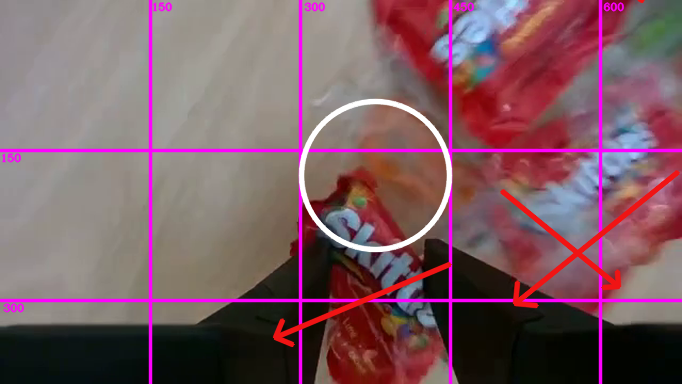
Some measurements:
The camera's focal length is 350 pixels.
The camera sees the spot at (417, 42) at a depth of 4.5 inches.
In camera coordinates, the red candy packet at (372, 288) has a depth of 3.8 inches.
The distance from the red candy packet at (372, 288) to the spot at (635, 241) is 4.2 inches.
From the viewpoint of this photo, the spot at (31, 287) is 4.2 inches away.
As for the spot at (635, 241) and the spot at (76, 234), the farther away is the spot at (635, 241).
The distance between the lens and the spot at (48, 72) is 4.1 inches.
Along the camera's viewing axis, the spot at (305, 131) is 4.6 inches out.
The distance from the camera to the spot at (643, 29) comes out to 5.0 inches.
